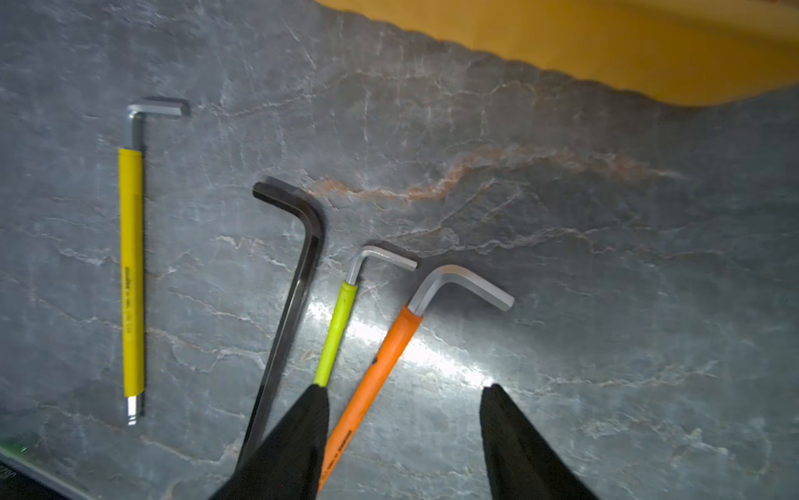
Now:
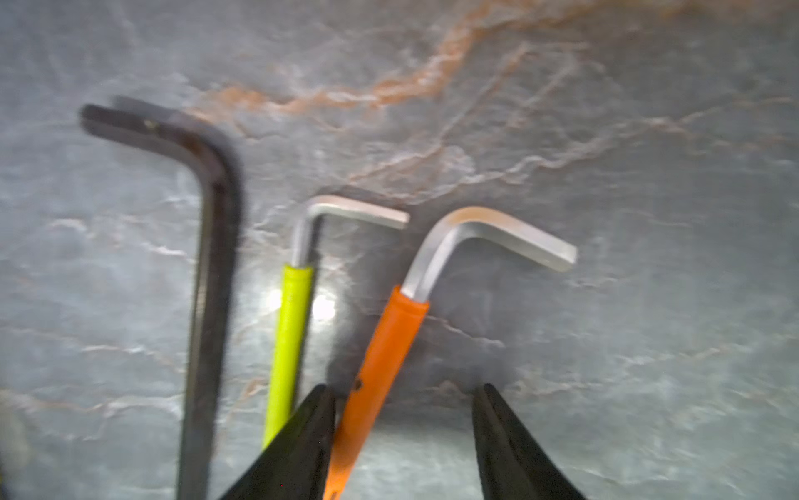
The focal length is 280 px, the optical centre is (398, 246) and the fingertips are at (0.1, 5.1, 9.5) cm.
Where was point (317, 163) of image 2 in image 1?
[369, 226]
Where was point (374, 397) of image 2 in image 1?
[383, 373]
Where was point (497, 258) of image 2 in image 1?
[468, 297]
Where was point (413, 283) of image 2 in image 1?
[415, 304]
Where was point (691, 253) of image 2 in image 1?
[593, 313]
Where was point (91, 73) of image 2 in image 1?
[259, 164]
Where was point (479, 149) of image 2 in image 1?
[463, 232]
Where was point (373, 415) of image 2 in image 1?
[380, 385]
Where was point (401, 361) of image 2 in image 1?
[402, 352]
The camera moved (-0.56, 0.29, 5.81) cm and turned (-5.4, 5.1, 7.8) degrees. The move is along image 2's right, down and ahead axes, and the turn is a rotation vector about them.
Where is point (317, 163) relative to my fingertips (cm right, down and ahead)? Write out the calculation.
Match in image 1: (369, 226)
Lens distortion: small
Corrected for the turn = (369, 226) rotated by (5.4, -5.1, -7.8) degrees = (339, 205)
Parallax in y = 205 − 163 = 42 px
Pixels from centre = 205 − 246 = -41 px
Depth = (focal length × move down − pixels from centre × move ahead) ÷ parallax = (280 × 0.29 − (-41) × 5.81) ÷ 42 = (81.2 − (-238.21)) ÷ 42 = 319.41 ÷ 42 = 7.6 cm
Right of the camera ≈ -2.2 cm
Down from the camera ≈ -2.1 cm
Offset = (right, down, depth) − fingertips = (-2.2, -2.1, 7.6) − (0.1, 5.1, 9.5) = (-2.3, -7.2, -1.9) cm
Between the fingers? no
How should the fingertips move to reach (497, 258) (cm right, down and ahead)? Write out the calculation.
Match in image 1: (468, 297)
Lens distortion: small
Corrected for the turn = (468, 297) rotated by (5.4, -5.1, -7.8) degrees = (446, 262)
Parallax in x = 446 − 497 = -51 px
Pixels from centre = 446 − 398 = 48 px
Depth = (focal length × move right − pixels from centre × move ahead) ÷ parallax = (280 × (-0.56) − 48 × 5.81) ÷ (-51) = (-156.8 − 278.88) ÷ (-51) = -435.68 ÷ (-51) = 8.5 cm
Right of the camera = (x − centre x) × depth ÷ focal length = (497 − 398) × 8.5 ÷ 280 = 3.0 cm
Down from the camera = (y − centre y) × depth ÷ focal length = (258 − 246) × 8.5 ÷ 280 = 0.4 cm
Offset = (right, down, depth) − fingertips = (3.0, 0.4, 8.5) − (0.1, 5.1, 9.5) = (2.9, -4.7, -1.0) cm
Between the fingers? no
